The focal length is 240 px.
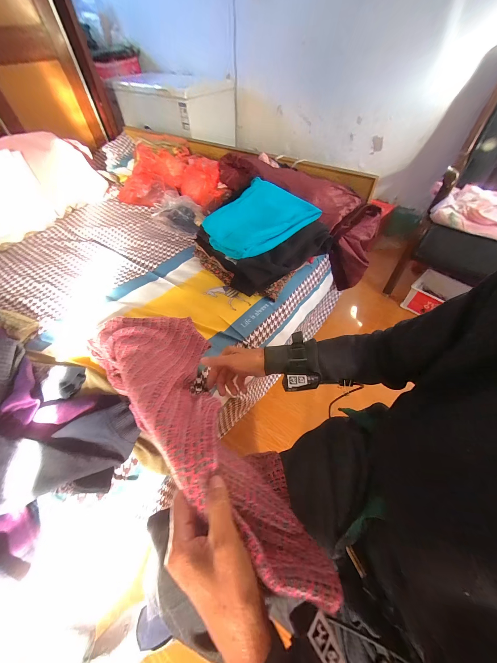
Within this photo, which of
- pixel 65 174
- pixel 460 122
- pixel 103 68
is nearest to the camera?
pixel 65 174

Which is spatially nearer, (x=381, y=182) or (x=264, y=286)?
(x=264, y=286)

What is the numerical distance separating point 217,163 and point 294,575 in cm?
133.7

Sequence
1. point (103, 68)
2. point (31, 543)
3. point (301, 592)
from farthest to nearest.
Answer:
point (103, 68) > point (31, 543) > point (301, 592)

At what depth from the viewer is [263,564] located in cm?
22.4

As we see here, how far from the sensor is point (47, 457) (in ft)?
1.424

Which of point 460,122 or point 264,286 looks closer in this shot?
point 264,286

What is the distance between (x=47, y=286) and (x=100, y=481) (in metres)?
0.646

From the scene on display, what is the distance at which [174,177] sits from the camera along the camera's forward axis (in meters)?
1.128

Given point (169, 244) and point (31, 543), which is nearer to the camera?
point (31, 543)

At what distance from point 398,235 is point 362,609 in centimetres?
184.7

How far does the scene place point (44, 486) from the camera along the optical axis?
40.9 centimetres

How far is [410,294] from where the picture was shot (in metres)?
1.292

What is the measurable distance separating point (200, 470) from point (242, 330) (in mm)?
457

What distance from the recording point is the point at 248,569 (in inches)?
8.49

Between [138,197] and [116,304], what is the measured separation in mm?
672

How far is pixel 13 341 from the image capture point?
23.51 inches

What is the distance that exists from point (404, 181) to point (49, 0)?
2125 millimetres

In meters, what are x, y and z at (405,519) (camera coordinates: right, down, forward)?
(0.176, 0.211, 0.269)

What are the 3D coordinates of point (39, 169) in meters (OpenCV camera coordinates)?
(-0.849, -0.656, 0.972)

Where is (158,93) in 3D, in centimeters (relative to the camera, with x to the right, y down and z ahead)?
(-53.5, -140.7, 141.7)

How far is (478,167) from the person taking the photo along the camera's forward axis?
3.867ft

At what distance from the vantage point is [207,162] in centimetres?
114.5
